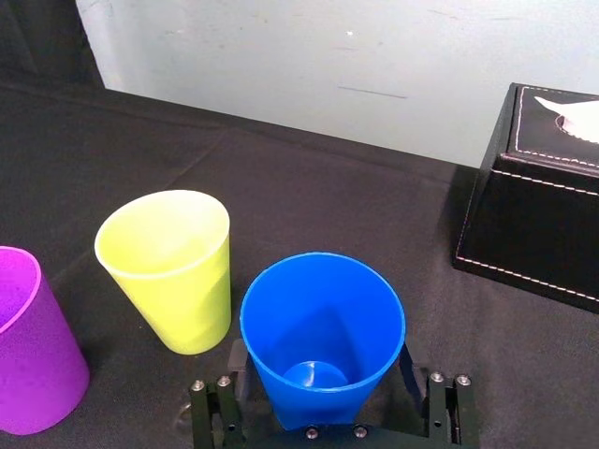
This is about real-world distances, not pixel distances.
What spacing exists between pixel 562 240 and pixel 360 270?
14.3cm

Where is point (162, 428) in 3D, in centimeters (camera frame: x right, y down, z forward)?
(-7.3, 10.2, 18.8)

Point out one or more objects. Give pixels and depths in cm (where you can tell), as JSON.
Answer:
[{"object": "upright blue cup", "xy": [323, 319], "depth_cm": 18.2}, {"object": "black tissue box", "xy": [538, 200], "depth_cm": 21.2}, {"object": "purple cup", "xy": [23, 347], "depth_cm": 14.8}, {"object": "yellow-green cup", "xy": [173, 267]}]

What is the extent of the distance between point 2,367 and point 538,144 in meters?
0.29

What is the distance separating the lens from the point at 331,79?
650 mm

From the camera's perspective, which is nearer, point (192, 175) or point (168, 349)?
point (168, 349)

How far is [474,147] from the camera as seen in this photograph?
61.0 centimetres

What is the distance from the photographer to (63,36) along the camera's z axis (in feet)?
2.24

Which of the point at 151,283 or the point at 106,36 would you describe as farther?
the point at 106,36

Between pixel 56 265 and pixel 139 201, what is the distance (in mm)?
130

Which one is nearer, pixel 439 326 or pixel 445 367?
pixel 445 367

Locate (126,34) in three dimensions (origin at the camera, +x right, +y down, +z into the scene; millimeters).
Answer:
(-384, -428, 795)

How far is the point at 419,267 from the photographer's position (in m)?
0.27

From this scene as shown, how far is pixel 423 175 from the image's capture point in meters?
0.36

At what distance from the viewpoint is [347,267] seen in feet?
0.55

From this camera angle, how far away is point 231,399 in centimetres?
14.4

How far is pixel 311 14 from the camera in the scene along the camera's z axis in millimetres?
598

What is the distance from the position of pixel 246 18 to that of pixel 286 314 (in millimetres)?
640
